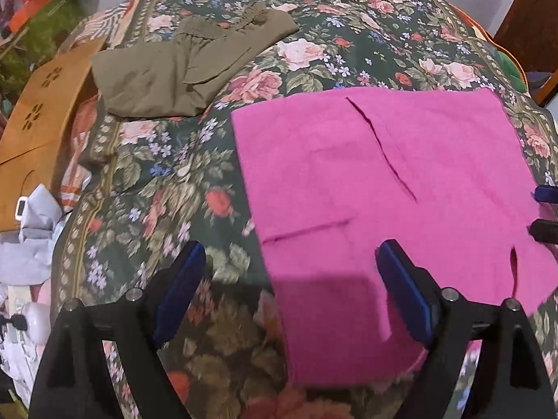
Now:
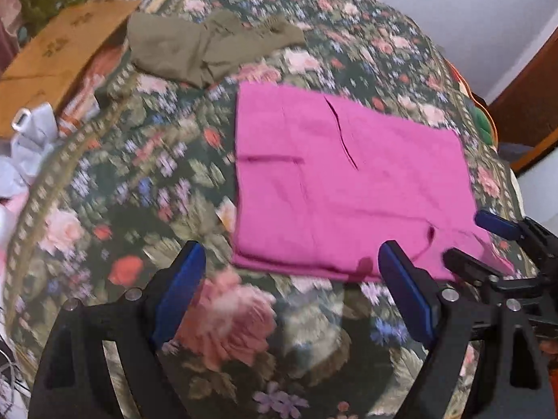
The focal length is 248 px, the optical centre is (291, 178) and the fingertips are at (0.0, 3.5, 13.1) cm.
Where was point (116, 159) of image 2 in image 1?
[124, 235]
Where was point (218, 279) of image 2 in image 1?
[280, 399]
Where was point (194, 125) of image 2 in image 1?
[191, 189]
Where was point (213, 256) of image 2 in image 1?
[266, 375]
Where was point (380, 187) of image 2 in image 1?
[442, 207]
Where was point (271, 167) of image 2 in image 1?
[307, 245]
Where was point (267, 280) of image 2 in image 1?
[340, 391]
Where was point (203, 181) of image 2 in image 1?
[225, 274]
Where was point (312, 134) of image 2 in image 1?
[346, 162]
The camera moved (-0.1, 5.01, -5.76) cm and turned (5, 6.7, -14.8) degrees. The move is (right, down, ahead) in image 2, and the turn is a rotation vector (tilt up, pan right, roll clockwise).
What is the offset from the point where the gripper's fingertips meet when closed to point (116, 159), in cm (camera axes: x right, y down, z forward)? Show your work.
Same point in image 1: (124, 235)
Lens distortion: large, but it mostly cancels out here
Without the rotation = (124, 235) rotated by (-5, -6.7, 14.8) degrees = (61, 211)
Shift in x = 61 − 116 = -55 px
Pixels from centre = 61 − 291 = -230 px
Depth = (focal length × move right − pixels from centre × move ahead) ÷ shift = (248 × (-0.1) − (-230) × (-5.76)) ÷ (-55) = (-24.8 − 1324.8) ÷ (-55) = -1349.6 ÷ (-55) = 24.5 cm
Right of the camera ≈ -21.2 cm
Down from the camera ≈ -2.2 cm
Offset = (right, down, depth) − fingertips = (-21.2, -2.2, 24.5) − (0.0, 3.5, 13.1) = (-21.2, -5.7, 11.4) cm
Between the fingers? no
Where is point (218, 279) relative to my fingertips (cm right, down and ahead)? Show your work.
Same point in image 1: (280, 399)
Lens distortion: too large to triangulate
Estimated depth ≈ 13.0 cm
Right of the camera ≈ -4.3 cm
Down from the camera ≈ 5.8 cm
Offset = (right, down, depth) − fingertips = (-4.3, 5.8, 13.0) − (0.0, 3.5, 13.1) = (-4.3, 2.3, -0.1) cm
Between the fingers? no
